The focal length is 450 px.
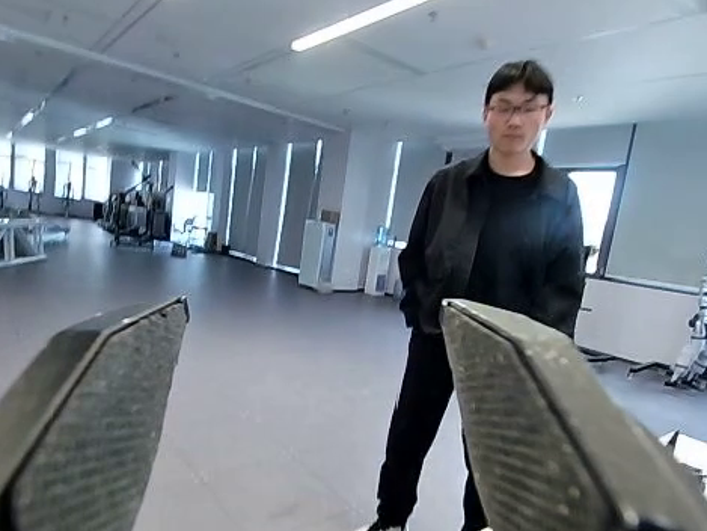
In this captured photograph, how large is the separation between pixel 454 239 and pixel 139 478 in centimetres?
115.3

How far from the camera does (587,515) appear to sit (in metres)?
0.05

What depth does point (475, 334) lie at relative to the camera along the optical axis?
81 millimetres

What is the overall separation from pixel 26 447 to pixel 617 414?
72 millimetres

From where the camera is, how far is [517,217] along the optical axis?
1.17m

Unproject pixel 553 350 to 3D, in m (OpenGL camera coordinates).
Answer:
(0.030, -0.013, -0.071)

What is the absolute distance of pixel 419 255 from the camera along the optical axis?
125.9 cm

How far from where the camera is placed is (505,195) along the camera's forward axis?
3.905ft

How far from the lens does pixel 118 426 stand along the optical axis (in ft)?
0.22

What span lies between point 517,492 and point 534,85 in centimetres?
121.3

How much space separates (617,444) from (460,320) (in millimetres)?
35

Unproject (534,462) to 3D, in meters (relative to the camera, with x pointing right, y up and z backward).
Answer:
(0.025, -0.027, -0.063)

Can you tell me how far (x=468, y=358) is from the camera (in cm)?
8.4

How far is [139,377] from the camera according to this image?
0.244 ft

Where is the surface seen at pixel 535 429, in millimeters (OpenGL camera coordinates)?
(25, -22, -63)

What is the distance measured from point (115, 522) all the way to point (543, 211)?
4.025 feet

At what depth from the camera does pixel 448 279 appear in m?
1.18
